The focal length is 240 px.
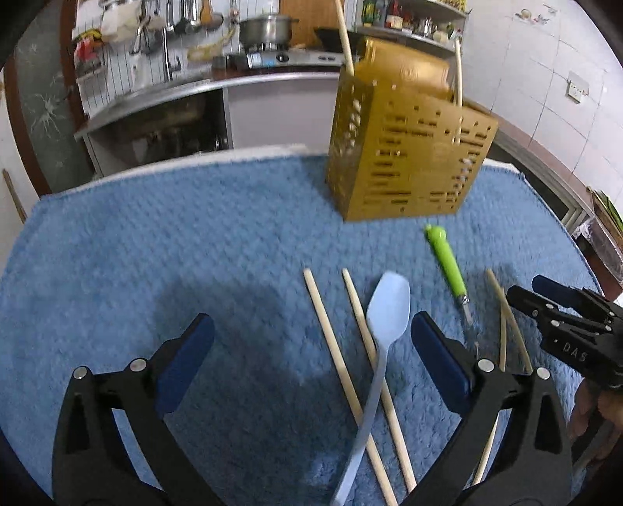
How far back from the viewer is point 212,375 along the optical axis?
128 mm

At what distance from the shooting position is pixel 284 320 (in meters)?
0.158

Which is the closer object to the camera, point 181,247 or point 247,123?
point 181,247

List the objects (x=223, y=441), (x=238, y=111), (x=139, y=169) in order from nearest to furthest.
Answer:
(x=223, y=441)
(x=139, y=169)
(x=238, y=111)

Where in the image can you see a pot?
(264,29)

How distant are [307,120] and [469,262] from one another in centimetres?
103.9

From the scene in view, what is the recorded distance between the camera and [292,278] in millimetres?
181

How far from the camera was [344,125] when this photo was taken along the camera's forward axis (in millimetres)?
190

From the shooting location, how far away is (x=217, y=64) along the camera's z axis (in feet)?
3.081

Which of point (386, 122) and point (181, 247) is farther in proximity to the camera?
point (181, 247)

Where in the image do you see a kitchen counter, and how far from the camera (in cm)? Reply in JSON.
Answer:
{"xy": [195, 89], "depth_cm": 64.3}

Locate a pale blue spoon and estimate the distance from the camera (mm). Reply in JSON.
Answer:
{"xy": [389, 307], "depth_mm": 161}

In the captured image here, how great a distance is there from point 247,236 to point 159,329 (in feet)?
0.351

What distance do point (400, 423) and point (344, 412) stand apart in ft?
0.125

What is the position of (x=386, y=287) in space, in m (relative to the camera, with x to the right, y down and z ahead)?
(0.055, 0.028, 0.168)

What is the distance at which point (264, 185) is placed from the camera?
250mm

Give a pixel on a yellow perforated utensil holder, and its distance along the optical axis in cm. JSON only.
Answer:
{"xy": [409, 156], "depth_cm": 17.9}

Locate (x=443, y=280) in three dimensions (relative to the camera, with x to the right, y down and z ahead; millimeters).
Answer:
(117, 29, 189)

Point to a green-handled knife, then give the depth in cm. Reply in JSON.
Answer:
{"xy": [448, 260], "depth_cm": 19.2}

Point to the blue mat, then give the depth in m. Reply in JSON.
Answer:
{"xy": [156, 234], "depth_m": 0.197}

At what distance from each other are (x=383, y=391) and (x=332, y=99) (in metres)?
1.179

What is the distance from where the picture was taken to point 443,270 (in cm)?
19.6

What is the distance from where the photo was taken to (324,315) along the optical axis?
0.159 meters
